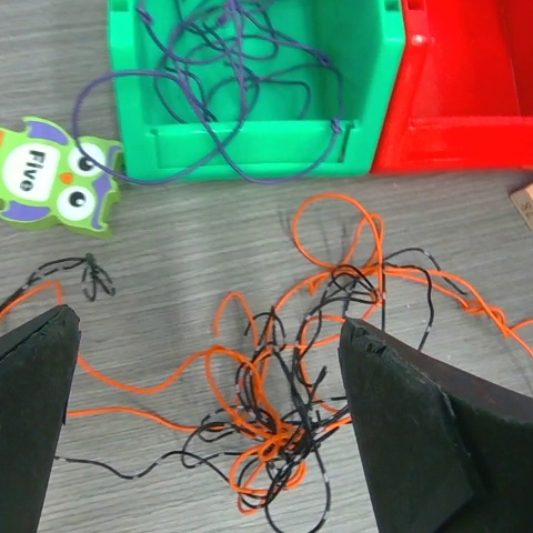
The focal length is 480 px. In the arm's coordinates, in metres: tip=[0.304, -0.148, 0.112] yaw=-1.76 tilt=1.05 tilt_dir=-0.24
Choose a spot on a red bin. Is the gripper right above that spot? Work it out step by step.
Red bin: pixel (523, 72)
Going straight down, the gripper lands at: (194, 337)
Gap right in the picture: about 0.192 m
Gap up in the picture: about 0.153 m
Picture right, in the arm's axes = (cos(yaw), sin(yaw)) = (cos(-1.76), sin(-1.76)) = (-0.188, -0.982)
Picture up, in the arm's axes = (-sin(yaw), cos(yaw)) = (0.982, -0.188)
Move = gap right * picture right + gap up * picture up = 0.192 * (-0.188, -0.982) + 0.153 * (0.982, -0.188) = (0.114, -0.217) m
Target = tip + move = (0.304, -0.148) + (0.114, -0.217) = (0.418, -0.365) m
Length of the move = sqrt(0.114^2 + (-0.217)^2) = 0.245 m
Lined up (within 0.02 m)? 0.245 >= 0.02, so no
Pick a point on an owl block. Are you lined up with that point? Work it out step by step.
Owl block: pixel (42, 182)
Going straight down, the gripper lands at: (194, 337)
Gap right in the picture: about -0.075 m
Gap up in the picture: about 0.075 m
Picture right, in the arm's axes = (cos(yaw), sin(yaw)) = (cos(-1.76), sin(-1.76)) = (-0.188, -0.982)
Picture up, in the arm's axes = (-sin(yaw), cos(yaw)) = (0.982, -0.188)
Move = gap right * picture right + gap up * picture up = -0.075 * (-0.188, -0.982) + 0.075 * (0.982, -0.188) = (0.088, 0.060) m
Target = tip + move = (0.304, -0.148) + (0.088, 0.060) = (0.392, -0.088) m
Length of the move = sqrt(0.088^2 + 0.060^2) = 0.107 m
Lined up (within 0.02 m)? 0.107 >= 0.02, so no
